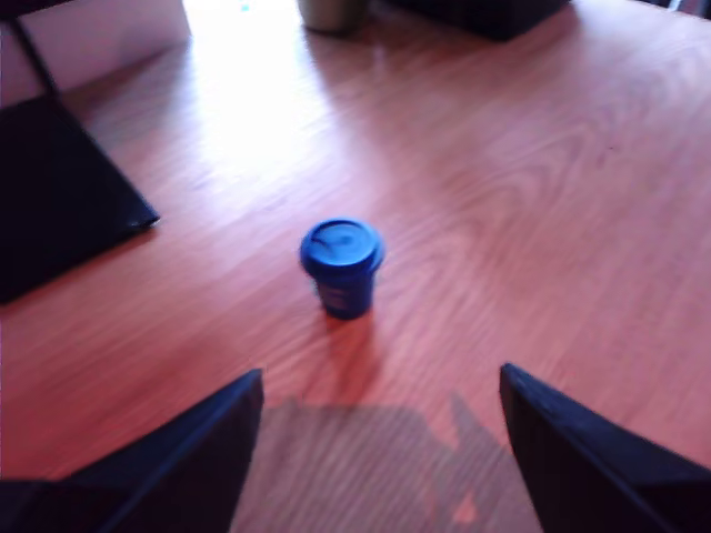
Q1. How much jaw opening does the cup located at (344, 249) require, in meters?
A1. about 0.032 m

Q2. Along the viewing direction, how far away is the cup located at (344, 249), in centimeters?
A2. about 21.0 cm

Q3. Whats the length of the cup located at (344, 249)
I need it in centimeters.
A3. about 4.5 cm

